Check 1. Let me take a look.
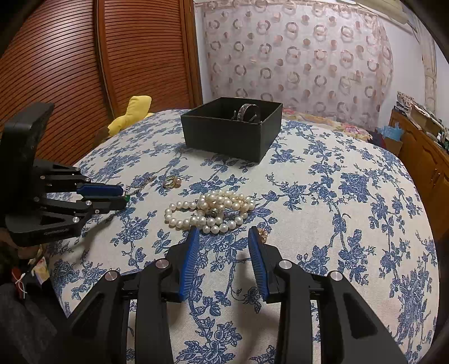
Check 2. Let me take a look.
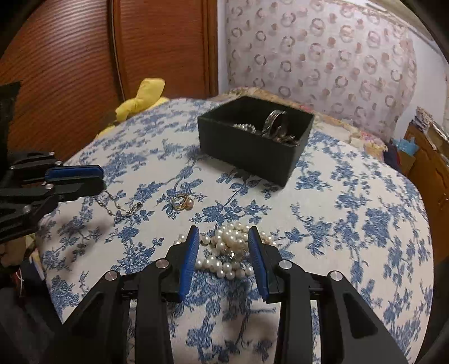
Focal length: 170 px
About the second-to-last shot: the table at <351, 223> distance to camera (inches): 5.6
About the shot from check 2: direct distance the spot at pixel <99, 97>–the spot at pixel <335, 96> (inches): 82.8
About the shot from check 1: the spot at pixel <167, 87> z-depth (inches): 40.4
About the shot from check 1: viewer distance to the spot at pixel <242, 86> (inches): 75.2
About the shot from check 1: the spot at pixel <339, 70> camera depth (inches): 48.4
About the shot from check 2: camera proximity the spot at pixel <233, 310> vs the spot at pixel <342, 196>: spot at pixel <233, 310>
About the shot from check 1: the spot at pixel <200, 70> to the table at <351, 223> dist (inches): 94.7
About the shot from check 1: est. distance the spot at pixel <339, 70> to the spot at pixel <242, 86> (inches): 48.6
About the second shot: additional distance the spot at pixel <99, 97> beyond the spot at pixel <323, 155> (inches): 13.9
